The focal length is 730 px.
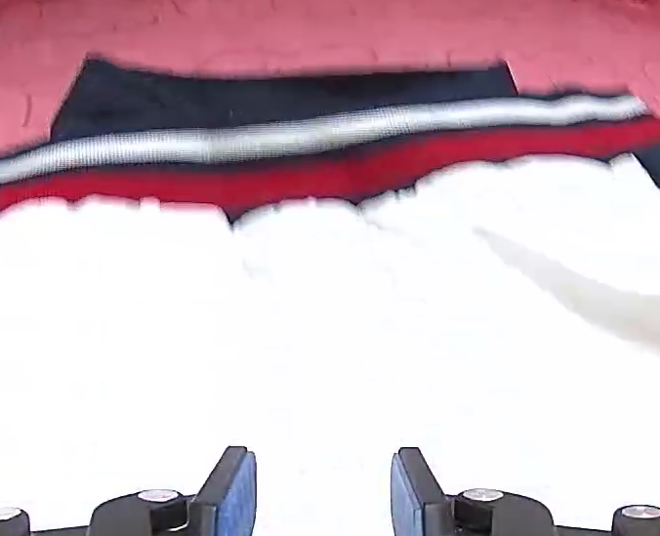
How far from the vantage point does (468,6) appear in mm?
423

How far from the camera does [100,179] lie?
235 millimetres

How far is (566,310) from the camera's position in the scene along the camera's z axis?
0.684 feet

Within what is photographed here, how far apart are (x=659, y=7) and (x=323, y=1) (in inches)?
9.78

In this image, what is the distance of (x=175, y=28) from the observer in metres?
0.37

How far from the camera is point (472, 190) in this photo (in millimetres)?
234

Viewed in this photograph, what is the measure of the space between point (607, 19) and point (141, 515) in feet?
1.49

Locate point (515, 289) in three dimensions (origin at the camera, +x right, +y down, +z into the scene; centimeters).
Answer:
(5.5, 0.6, 21.1)

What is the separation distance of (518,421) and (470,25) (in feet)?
0.95

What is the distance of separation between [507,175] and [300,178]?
0.07 meters

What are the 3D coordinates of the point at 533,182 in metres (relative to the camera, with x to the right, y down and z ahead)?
(0.069, -0.029, 0.239)

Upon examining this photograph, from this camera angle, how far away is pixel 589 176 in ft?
0.80

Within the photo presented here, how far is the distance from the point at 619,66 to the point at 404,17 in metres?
0.13

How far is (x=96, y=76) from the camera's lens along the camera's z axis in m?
0.29

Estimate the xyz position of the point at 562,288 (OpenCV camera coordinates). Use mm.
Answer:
(69, 6, 210)

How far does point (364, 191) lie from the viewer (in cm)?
24.3

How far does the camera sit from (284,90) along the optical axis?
0.955 feet
